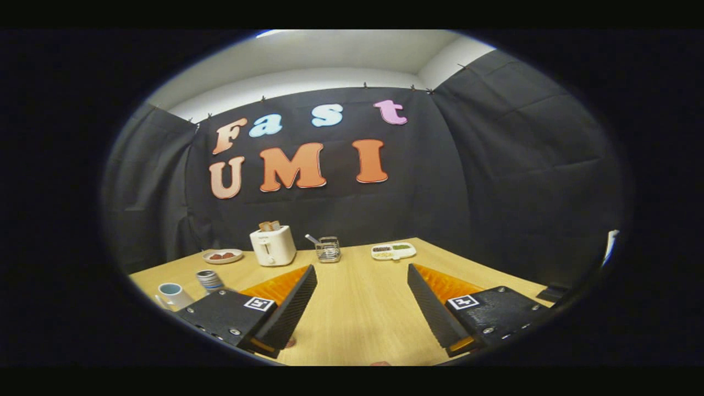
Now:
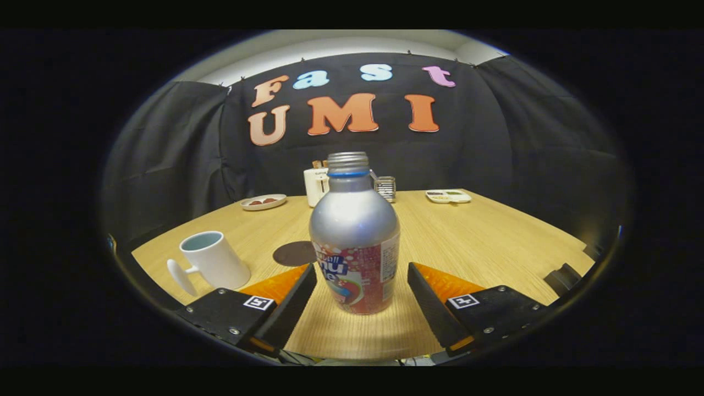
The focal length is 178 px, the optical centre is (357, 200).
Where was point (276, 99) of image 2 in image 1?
[234, 147]
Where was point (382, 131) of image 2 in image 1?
[330, 186]
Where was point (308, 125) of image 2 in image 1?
[260, 180]
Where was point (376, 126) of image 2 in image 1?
[323, 181]
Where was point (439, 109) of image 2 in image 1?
[387, 154]
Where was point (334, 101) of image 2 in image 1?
[284, 153]
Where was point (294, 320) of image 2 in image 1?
on the gripper
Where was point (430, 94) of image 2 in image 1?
[379, 137]
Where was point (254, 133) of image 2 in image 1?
[215, 184]
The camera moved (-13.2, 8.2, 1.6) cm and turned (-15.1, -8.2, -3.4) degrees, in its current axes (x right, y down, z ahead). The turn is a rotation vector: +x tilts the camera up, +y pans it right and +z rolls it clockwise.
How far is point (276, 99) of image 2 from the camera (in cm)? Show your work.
Same point in image 1: (234, 147)
Lens distortion: too large to triangulate
Depth by eye ~ 85.4 cm
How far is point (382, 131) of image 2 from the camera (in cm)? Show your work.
Same point in image 1: (330, 186)
Lens distortion: too large to triangulate
Depth by eye ~ 84.0 cm
